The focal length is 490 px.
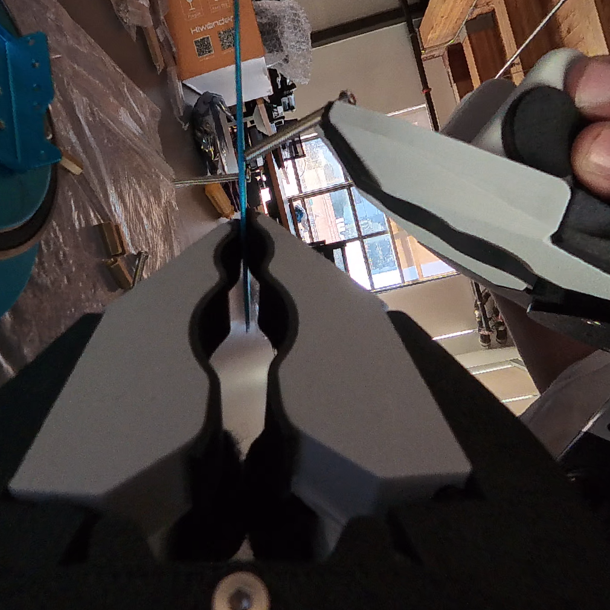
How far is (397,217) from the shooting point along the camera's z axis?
15.6cm

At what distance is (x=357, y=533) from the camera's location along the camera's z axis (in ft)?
0.203

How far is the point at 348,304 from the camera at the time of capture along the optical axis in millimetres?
100

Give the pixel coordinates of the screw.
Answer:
[290,131]

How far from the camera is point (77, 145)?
20.1 centimetres

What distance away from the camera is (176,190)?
1.165ft

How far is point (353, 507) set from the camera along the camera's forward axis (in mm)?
71

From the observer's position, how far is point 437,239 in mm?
166

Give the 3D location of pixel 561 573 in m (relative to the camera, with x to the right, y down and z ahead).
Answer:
(0.029, 0.030, 0.063)

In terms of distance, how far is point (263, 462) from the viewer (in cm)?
19.5
